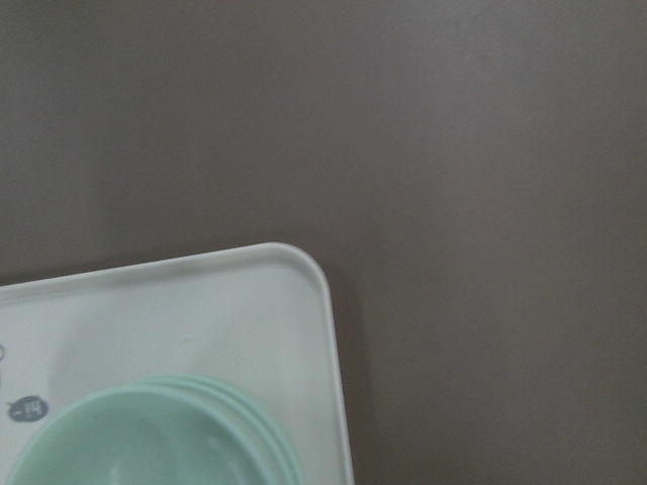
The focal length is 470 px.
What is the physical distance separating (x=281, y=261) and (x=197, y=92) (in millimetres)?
123

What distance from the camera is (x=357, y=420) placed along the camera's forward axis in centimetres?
27.0

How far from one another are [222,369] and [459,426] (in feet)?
0.463

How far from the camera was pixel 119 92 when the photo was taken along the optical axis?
30.9cm

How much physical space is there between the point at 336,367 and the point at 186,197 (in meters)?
0.140

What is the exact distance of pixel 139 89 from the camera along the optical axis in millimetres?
308

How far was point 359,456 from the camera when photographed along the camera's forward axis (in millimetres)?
269

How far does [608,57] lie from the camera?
26.8 cm

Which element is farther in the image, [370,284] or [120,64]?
[120,64]

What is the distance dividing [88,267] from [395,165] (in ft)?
0.675

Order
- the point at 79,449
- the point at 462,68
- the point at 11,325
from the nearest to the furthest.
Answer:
the point at 79,449 → the point at 462,68 → the point at 11,325

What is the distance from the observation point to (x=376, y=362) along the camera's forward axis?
0.892ft

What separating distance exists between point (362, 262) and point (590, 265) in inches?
5.01

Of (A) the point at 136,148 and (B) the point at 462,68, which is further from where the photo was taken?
(A) the point at 136,148

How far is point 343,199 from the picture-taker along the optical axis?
28.3cm

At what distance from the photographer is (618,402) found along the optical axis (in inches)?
9.96

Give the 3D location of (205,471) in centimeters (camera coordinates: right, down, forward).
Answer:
(-6.7, 13.0, 26.4)

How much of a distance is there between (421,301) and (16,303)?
0.850ft

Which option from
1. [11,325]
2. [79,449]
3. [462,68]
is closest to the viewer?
[79,449]

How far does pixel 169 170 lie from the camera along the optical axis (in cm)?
30.0

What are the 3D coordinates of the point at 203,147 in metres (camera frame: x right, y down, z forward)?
(-0.077, -0.060, 0.298)

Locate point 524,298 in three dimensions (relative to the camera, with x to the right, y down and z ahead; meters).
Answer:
(0.113, 0.033, 0.264)

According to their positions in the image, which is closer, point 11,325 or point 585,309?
point 585,309
